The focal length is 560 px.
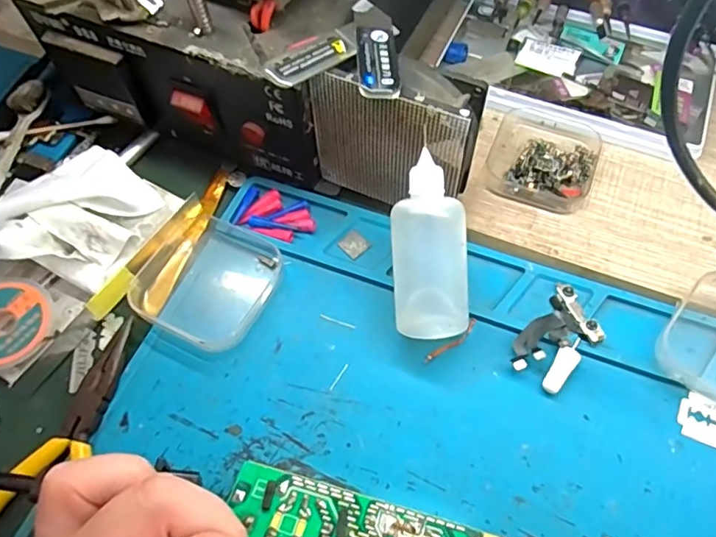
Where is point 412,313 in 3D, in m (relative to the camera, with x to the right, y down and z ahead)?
(0.027, 0.021, 0.265)

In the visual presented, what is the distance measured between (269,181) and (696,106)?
0.278m

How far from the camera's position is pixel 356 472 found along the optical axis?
25.3 cm

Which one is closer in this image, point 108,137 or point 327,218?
point 327,218

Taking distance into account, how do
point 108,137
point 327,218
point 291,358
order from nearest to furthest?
point 291,358, point 327,218, point 108,137

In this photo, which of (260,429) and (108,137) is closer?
(260,429)

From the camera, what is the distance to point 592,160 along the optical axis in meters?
0.315

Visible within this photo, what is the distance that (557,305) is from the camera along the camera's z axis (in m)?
0.280

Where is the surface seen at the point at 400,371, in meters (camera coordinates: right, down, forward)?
(0.022, 0.050, 0.273)

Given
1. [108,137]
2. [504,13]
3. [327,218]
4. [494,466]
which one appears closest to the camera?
[494,466]

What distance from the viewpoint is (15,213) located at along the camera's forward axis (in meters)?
0.307

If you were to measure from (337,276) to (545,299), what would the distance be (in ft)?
0.364

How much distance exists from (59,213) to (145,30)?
10.7 centimetres

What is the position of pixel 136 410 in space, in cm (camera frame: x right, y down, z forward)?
(-10.3, 6.6, 27.3)

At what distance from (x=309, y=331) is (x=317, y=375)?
23mm

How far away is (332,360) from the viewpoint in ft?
0.915

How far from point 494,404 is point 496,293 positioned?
0.190 feet

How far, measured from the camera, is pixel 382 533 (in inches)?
8.58

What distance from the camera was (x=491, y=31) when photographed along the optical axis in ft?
1.280

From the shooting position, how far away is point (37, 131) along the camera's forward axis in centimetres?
35.5

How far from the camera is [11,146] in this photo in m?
0.347

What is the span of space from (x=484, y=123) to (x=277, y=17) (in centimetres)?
14.8
